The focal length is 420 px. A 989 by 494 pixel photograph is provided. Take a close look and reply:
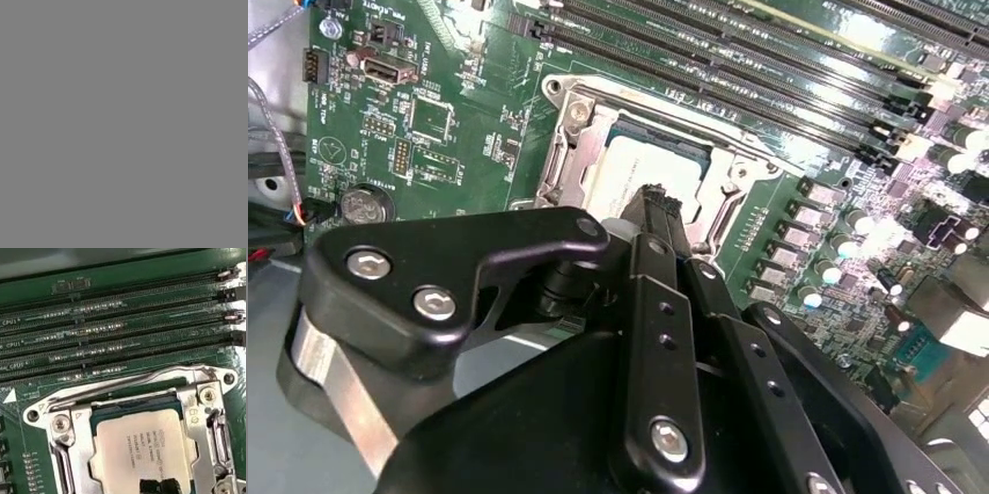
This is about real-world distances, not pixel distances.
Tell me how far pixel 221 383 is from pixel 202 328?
27mm

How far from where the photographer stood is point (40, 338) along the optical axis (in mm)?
194

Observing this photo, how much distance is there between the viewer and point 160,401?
199mm

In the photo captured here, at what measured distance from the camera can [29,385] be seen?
0.198 meters

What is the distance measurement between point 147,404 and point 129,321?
0.039m

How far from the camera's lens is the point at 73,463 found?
19.9 centimetres

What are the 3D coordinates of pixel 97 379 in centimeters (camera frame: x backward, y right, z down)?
(-19.9, -1.2, 0.4)

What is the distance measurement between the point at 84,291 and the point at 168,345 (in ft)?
0.153

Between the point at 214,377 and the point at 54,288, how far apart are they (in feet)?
0.280

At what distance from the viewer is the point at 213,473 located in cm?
20.2

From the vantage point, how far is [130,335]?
7.72 inches

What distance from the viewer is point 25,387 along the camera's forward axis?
7.81 inches

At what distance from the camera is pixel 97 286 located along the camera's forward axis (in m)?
0.194

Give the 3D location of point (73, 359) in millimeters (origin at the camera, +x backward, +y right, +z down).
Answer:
(-196, -23, -6)

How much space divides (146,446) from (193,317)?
2.49 inches

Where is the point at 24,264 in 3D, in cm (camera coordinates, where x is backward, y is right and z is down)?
(-17.2, -4.1, -4.4)

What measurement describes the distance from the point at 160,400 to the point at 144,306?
0.045 meters

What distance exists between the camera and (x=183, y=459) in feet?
0.653
